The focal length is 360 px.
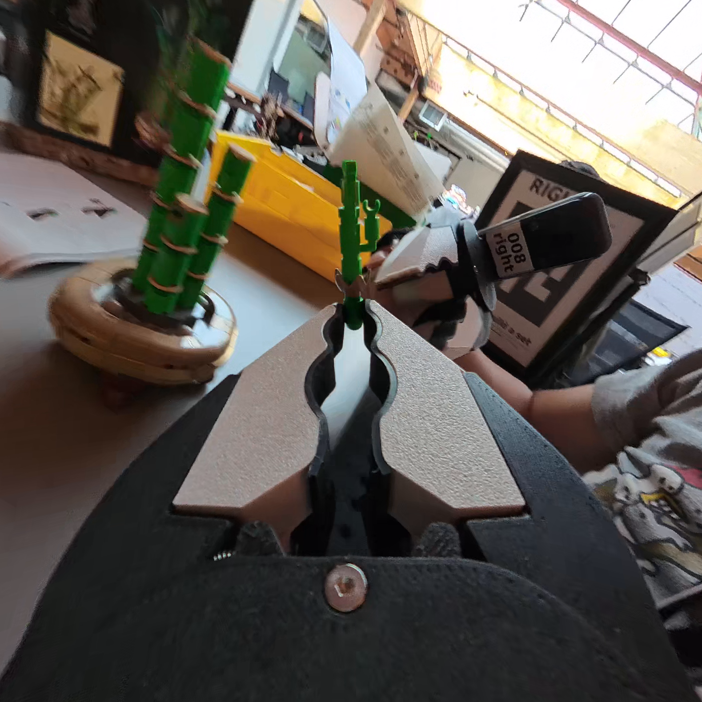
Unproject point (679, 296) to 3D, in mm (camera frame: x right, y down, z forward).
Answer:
(2925, -507, 3109)

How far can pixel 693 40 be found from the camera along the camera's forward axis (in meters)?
4.499

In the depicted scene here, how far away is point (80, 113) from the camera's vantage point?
38.5 centimetres

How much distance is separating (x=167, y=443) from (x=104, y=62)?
1.601 feet

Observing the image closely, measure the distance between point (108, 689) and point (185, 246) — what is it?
0.187 m

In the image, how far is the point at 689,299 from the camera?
308.5 cm

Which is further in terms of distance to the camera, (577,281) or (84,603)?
(577,281)

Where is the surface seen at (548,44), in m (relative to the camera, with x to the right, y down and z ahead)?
(2.693, -4.193, 4.639)

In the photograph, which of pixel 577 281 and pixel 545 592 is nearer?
pixel 545 592

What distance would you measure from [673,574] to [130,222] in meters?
0.555

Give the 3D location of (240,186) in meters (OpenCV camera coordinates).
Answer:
(-0.060, -0.092, 0.193)

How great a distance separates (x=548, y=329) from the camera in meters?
0.568

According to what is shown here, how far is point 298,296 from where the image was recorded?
461mm

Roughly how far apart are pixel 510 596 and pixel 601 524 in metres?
0.024

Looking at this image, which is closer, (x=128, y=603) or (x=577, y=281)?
(x=128, y=603)

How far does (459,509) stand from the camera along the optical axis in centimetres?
6.5

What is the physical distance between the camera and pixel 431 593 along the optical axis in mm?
51

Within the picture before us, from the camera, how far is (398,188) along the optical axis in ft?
2.601

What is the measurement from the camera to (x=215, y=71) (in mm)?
165

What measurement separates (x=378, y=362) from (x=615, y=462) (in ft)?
1.447

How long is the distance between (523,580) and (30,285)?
1.069 ft
